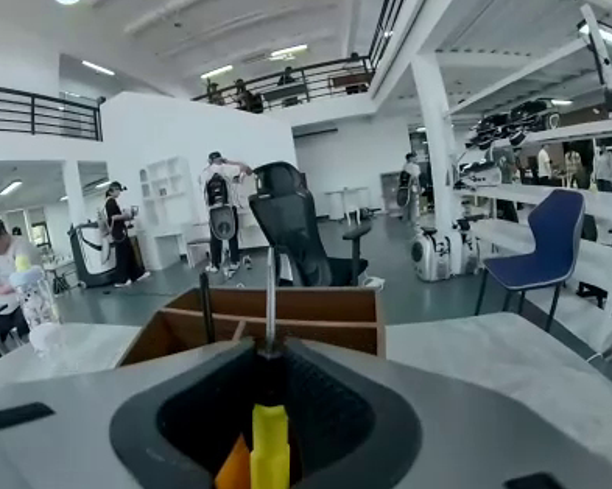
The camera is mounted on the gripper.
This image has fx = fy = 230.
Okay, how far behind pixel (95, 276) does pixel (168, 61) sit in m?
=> 1.49 m
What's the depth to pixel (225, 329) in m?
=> 0.17 m
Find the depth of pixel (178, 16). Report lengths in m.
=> 3.29 m
